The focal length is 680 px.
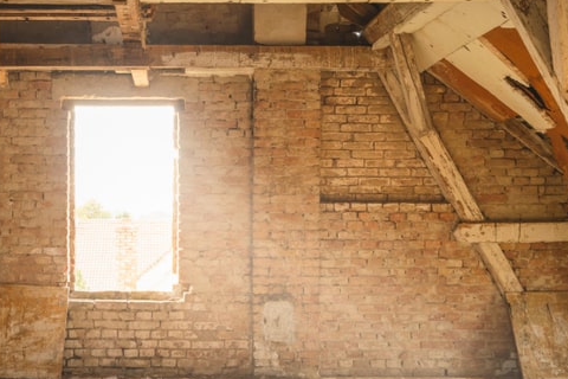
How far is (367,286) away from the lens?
259 inches

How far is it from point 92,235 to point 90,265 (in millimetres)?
562

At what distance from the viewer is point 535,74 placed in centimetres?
527

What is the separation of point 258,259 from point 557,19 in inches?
127

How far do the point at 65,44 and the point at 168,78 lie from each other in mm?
994

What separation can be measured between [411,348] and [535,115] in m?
2.34

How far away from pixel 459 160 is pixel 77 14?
3850mm

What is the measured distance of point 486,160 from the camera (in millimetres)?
6815

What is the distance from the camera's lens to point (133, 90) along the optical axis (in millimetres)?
6347

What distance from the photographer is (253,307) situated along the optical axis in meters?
6.31

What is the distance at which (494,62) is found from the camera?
5.67 metres

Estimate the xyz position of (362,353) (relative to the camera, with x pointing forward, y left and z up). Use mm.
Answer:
(6528, -731, -1563)

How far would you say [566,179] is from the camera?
22.8 feet

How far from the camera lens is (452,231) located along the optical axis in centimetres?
669

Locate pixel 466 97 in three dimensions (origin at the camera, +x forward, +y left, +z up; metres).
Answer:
(6.47, -1.58, 0.79)

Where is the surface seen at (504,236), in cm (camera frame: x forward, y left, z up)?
(664, -199, -45)

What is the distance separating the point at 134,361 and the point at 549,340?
3.89m

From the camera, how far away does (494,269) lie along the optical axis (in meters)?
6.73
